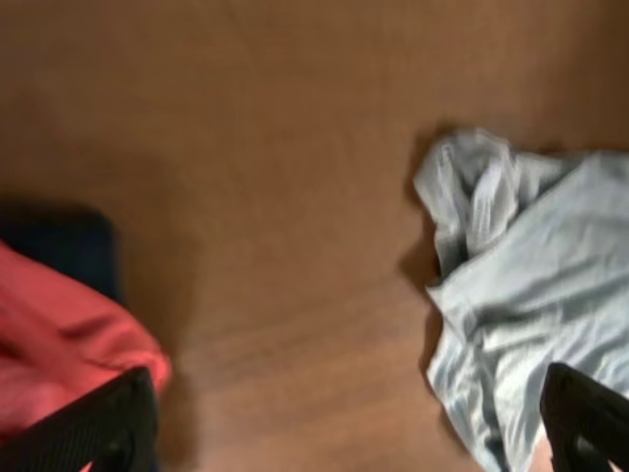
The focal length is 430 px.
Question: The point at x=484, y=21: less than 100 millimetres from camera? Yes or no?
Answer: No

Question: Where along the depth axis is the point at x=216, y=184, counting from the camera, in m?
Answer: 0.293 metres

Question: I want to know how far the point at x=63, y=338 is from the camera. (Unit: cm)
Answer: 24.3 centimetres

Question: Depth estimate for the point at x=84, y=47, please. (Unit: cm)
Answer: 27.4 centimetres

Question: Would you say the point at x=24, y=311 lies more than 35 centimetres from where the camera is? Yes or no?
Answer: No

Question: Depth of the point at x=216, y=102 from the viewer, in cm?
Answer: 28.5 centimetres

